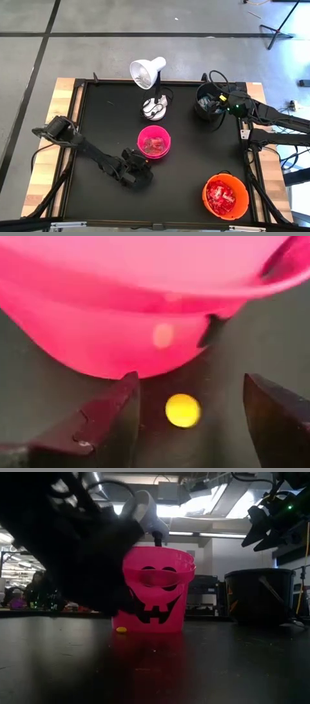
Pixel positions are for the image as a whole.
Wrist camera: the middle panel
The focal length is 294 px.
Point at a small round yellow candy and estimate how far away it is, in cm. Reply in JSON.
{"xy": [182, 410], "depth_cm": 12.7}
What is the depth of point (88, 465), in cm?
5.3
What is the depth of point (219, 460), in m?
0.120
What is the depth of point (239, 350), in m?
0.146
